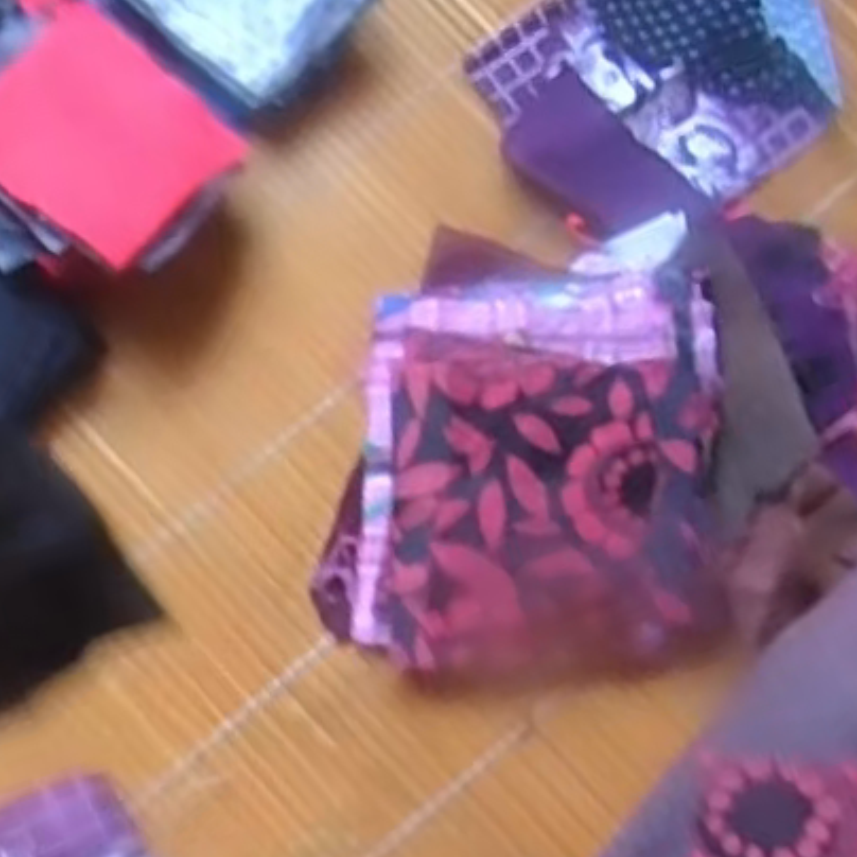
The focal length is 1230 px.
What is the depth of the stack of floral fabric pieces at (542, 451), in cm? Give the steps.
Opposite edges: (311, 588), (722, 588)
True size ≈ 13.6 cm
Size in the image = 722 - 311 = 411 px
Distance = focal length × true size / size in the image = 1230 × 13.6 / 411 = 40.7 cm
